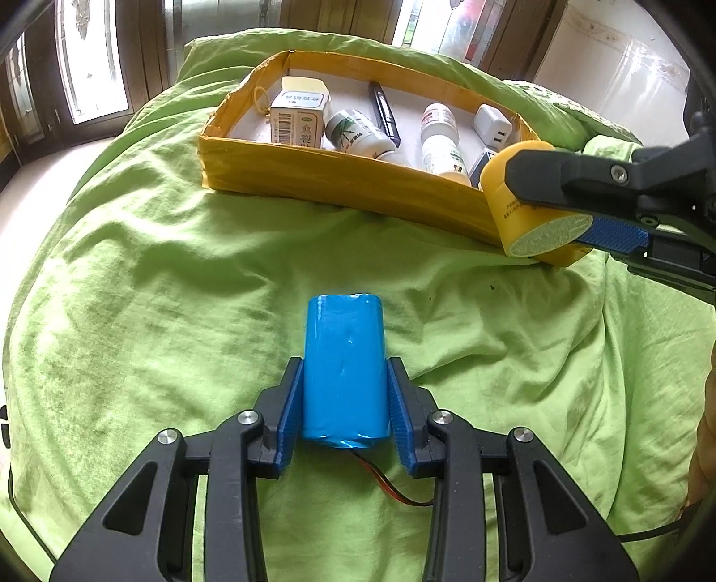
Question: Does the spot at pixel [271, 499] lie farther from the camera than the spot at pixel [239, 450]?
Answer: yes

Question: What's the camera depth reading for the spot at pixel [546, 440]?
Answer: 0.113 m

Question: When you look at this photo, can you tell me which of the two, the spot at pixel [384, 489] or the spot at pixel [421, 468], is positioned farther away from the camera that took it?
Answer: the spot at pixel [384, 489]

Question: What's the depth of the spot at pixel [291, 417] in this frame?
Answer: 0.086 m

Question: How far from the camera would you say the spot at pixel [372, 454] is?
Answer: 0.106 m

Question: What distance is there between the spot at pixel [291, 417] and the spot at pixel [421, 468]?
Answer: 0.045 m

